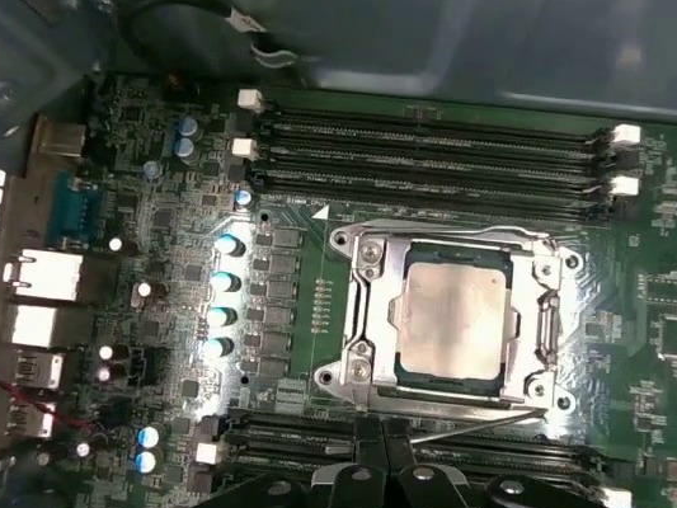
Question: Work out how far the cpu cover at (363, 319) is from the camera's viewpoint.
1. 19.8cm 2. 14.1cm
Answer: 1.

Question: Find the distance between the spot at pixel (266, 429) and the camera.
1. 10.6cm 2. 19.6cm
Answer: 2.

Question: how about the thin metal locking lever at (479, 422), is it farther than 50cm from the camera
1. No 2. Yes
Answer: 1.

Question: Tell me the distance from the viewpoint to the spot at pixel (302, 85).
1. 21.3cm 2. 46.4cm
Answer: 1.

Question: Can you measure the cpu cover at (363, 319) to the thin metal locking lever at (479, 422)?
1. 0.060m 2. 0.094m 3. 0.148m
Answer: 1.

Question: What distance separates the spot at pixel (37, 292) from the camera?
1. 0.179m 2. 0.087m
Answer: 1.

